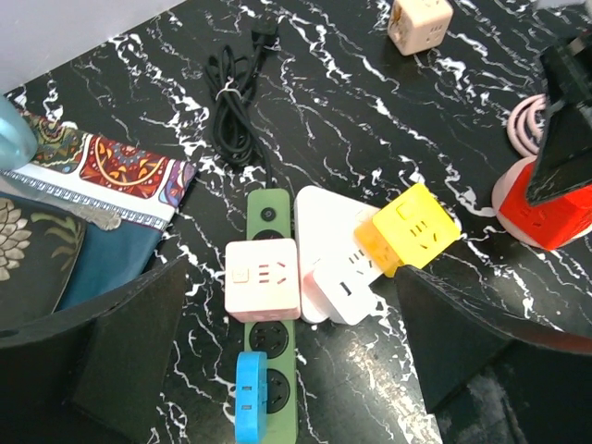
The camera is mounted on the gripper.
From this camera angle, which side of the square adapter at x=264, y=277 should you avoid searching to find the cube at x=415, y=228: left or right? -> Left
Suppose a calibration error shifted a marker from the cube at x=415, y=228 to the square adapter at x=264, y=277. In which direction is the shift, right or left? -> Left
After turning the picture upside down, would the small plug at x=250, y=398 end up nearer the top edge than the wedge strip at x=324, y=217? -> Yes
